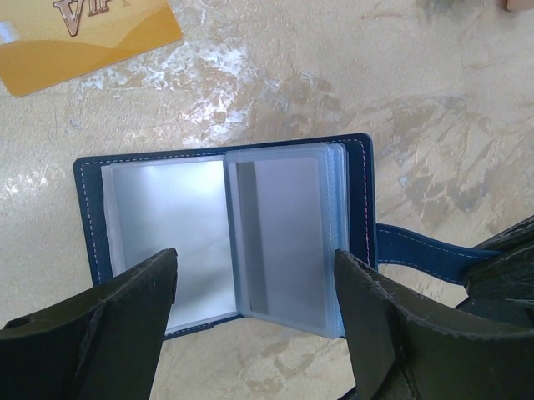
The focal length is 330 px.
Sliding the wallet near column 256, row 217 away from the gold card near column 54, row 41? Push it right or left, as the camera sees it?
Right.

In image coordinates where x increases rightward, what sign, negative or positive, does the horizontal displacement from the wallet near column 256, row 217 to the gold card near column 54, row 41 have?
Negative.

